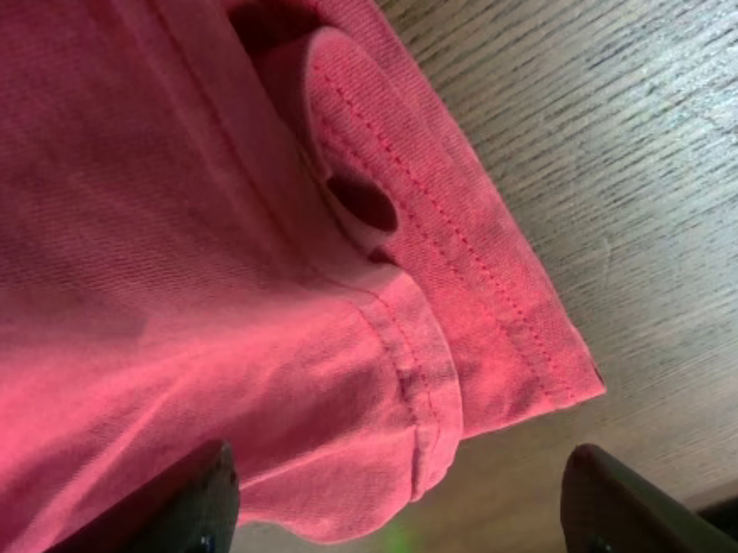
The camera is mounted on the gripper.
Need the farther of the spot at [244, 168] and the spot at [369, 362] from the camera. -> The spot at [369, 362]
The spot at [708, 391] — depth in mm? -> 173mm
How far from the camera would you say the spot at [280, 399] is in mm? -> 149mm
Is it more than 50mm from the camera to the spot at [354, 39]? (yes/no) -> Yes
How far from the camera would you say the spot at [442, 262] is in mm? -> 126mm
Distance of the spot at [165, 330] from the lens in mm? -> 119mm
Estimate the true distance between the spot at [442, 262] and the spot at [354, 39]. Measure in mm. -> 53mm
